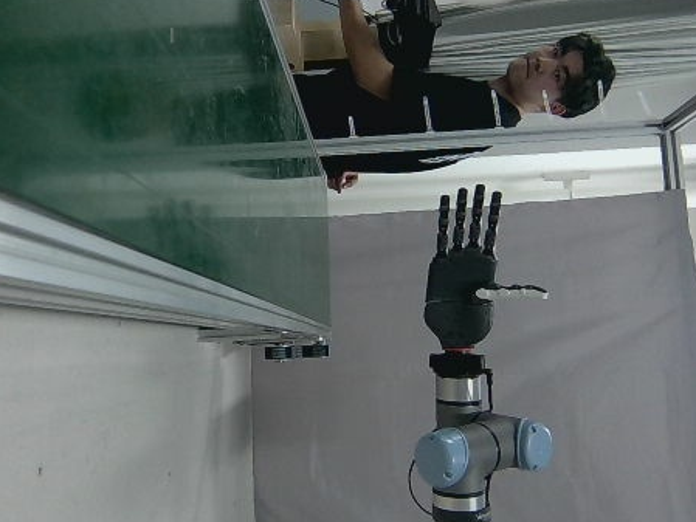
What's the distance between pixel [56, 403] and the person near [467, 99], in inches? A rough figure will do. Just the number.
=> 57
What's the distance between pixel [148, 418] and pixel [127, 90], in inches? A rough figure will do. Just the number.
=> 27
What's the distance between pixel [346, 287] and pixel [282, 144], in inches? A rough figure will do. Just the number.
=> 34
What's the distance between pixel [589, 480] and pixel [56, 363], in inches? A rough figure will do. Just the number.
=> 47
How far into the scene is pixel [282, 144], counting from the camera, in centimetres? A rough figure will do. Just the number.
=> 72
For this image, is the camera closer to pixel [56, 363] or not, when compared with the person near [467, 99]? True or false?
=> True.
